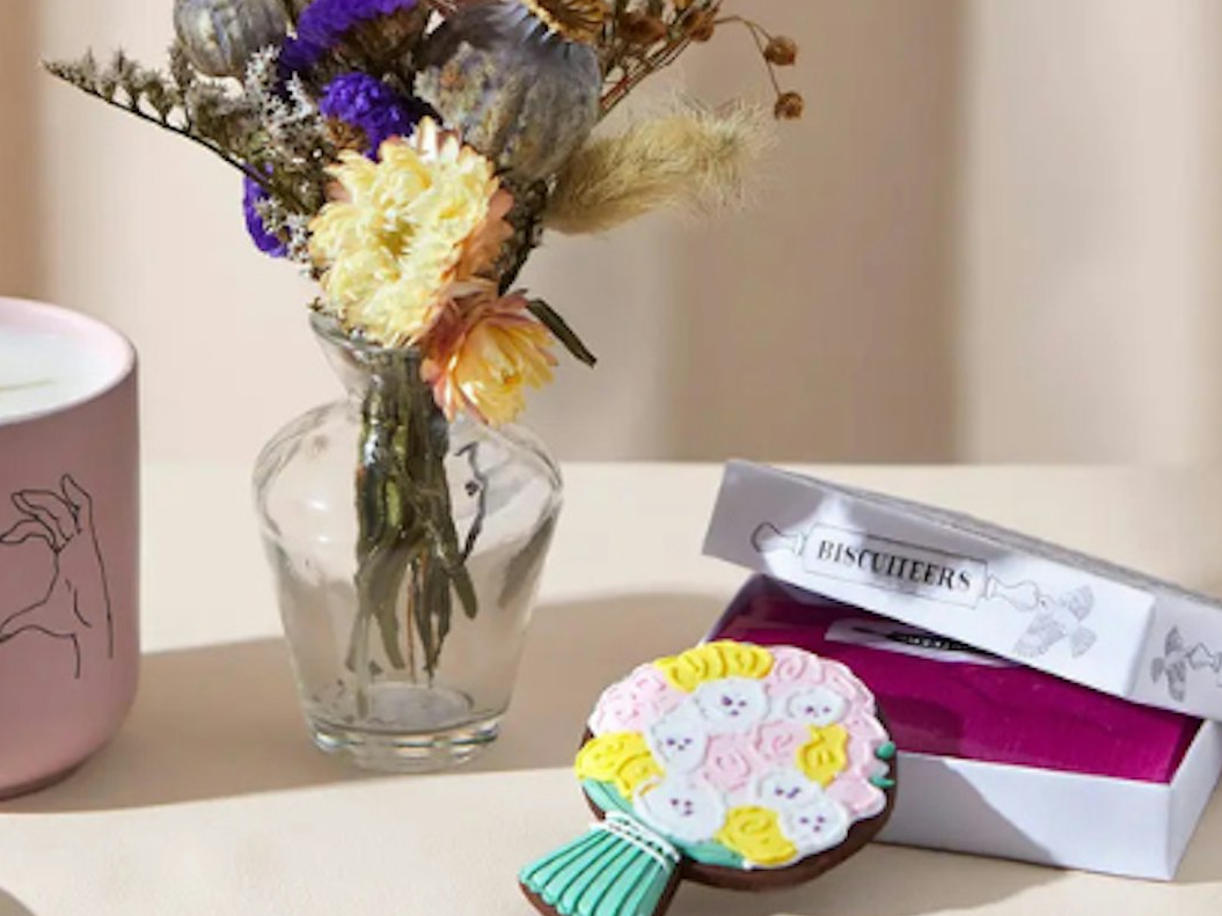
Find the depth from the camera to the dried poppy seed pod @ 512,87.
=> roughly 0.916 m
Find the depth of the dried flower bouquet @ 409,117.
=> roughly 0.935 m
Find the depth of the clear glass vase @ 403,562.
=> roughly 0.993 m
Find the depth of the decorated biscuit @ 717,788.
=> roughly 0.939 m
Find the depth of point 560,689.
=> roughly 1.059 m
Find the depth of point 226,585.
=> roughly 1.126 m
